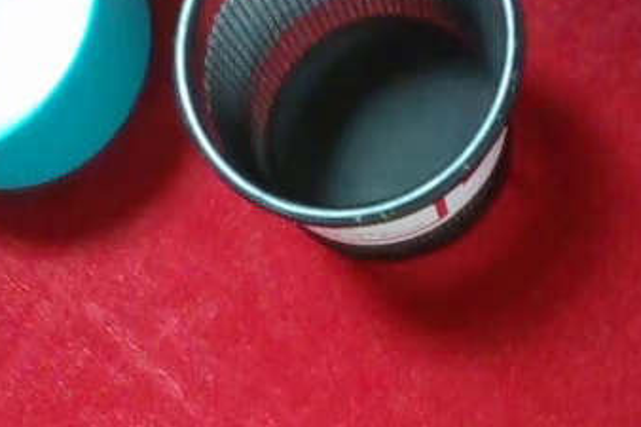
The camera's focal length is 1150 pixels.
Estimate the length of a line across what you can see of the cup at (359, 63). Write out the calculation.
True span ~ 8.7 cm
Opposite edges: (176, 28), (517, 94)
Span in the image = sqrt((517 - 176)**2 + (94 - 28)**2) = 347 px
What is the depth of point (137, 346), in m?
0.389
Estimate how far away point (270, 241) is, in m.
0.382
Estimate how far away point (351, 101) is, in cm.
37.6
